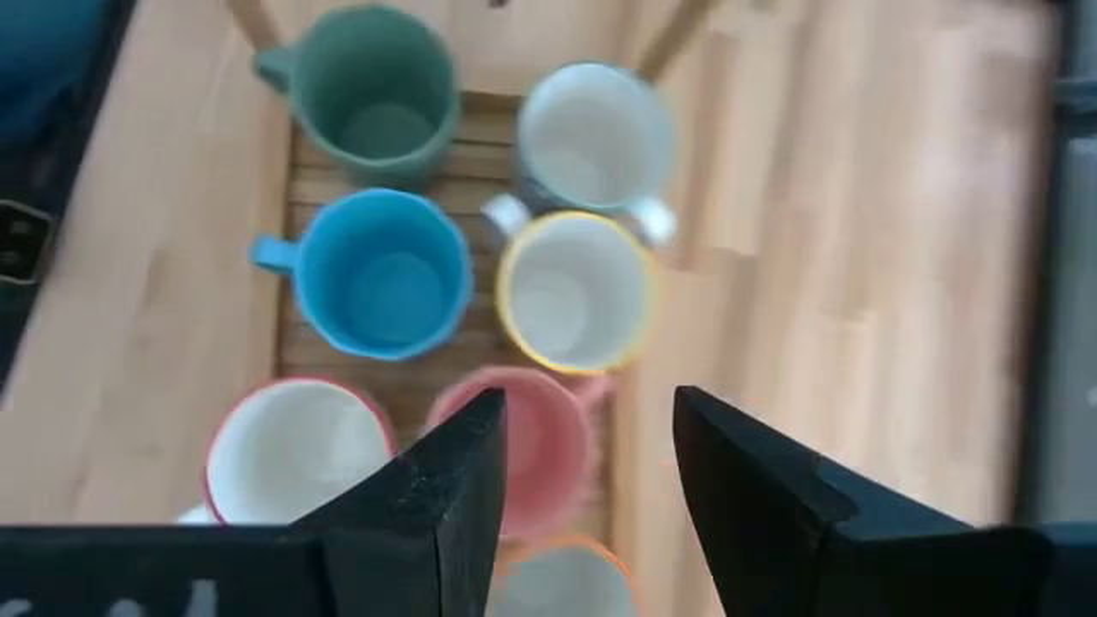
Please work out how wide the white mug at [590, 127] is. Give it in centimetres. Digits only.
8.6
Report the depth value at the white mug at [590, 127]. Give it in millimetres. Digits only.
337
